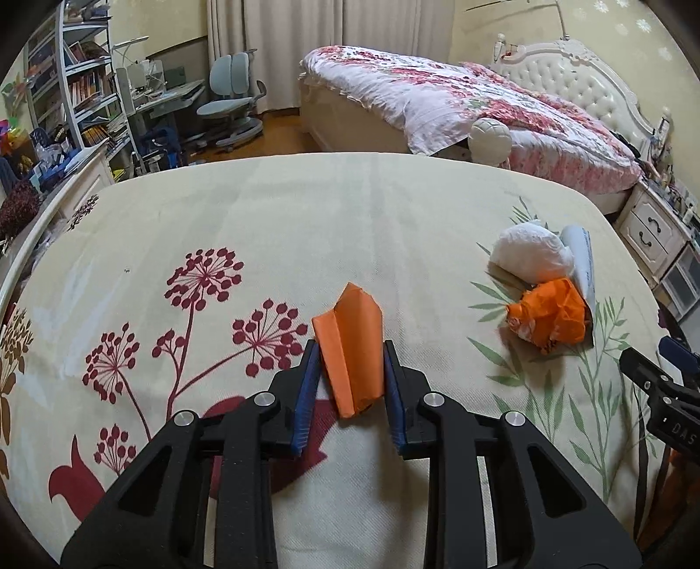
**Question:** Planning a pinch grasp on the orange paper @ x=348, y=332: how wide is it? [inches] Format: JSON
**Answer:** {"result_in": 1.0}

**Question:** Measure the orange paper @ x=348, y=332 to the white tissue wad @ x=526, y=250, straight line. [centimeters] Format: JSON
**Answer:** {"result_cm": 11.7}

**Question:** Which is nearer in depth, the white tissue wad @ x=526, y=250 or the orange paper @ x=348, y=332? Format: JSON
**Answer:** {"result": "orange paper"}

